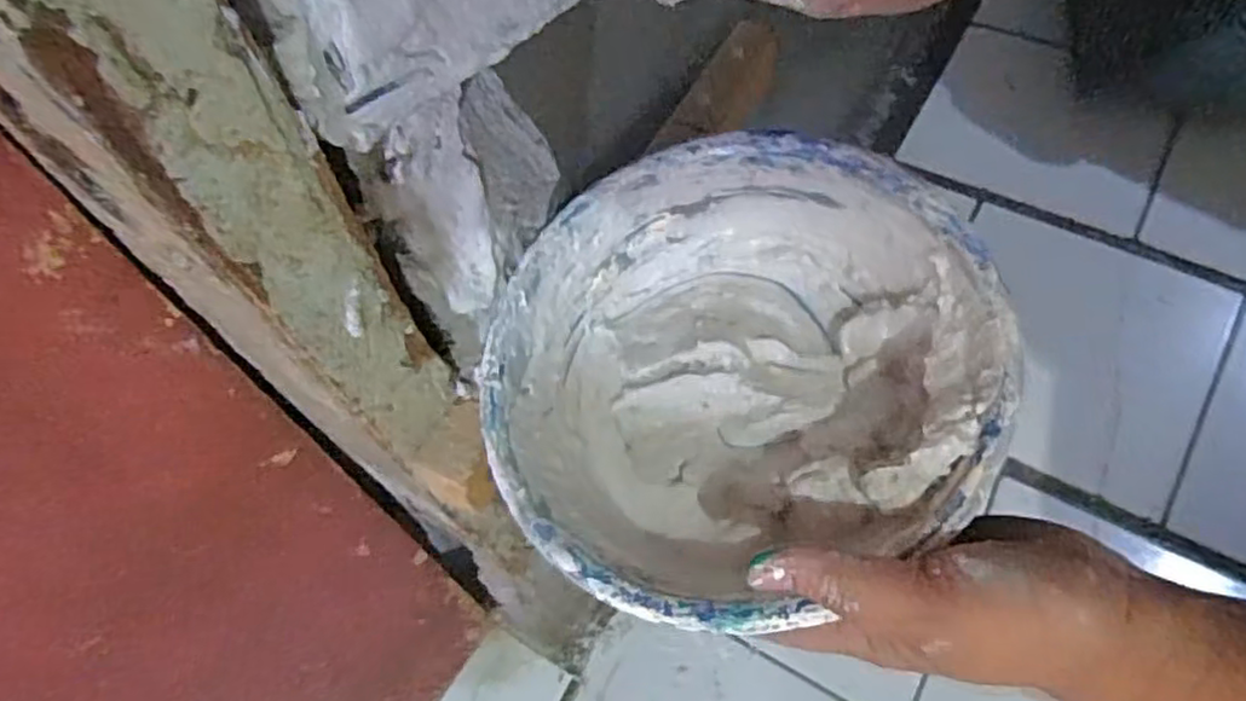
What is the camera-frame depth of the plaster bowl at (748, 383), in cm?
33.6
